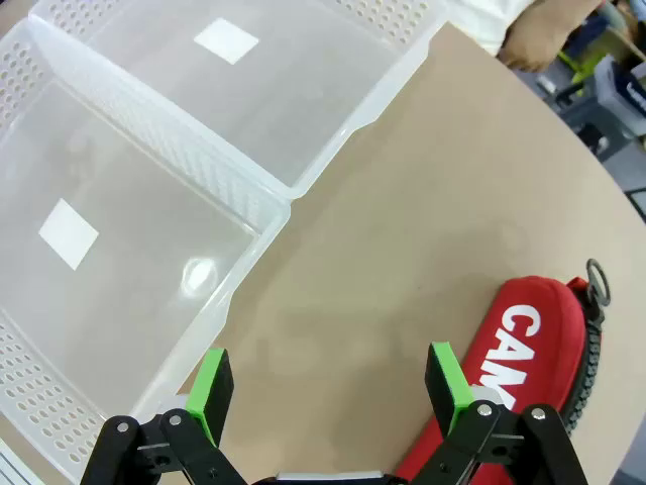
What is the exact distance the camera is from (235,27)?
27.5 centimetres

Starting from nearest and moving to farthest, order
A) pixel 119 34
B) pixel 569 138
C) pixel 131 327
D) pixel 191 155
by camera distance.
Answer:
pixel 191 155, pixel 131 327, pixel 119 34, pixel 569 138

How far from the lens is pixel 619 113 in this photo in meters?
0.94

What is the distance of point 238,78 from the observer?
0.27 m

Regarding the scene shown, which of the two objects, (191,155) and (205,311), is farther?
(191,155)

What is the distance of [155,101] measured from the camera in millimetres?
178

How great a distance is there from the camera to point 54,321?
21.9 centimetres

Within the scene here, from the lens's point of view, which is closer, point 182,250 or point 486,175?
point 182,250

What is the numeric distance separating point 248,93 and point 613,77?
4.496ft

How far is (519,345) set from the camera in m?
0.23

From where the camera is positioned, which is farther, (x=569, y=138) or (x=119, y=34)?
(x=569, y=138)

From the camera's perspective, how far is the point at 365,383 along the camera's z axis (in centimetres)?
25.5

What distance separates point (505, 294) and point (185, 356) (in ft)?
0.77

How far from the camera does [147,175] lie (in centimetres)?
24.7

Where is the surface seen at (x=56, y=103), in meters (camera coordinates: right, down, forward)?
(-0.238, -0.128, 0.241)

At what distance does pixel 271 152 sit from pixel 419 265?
0.14 meters

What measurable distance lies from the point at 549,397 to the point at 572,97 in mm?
1624

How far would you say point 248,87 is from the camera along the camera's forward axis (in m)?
0.27

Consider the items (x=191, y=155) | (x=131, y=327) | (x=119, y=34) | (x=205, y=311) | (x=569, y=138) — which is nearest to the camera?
(x=205, y=311)

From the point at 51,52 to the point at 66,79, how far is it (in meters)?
0.04

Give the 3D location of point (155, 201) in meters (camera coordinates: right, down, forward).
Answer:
(-0.124, -0.035, 0.245)

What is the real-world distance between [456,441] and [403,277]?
0.639 ft

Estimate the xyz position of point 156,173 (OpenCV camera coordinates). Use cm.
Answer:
(-12.6, -5.7, 24.8)
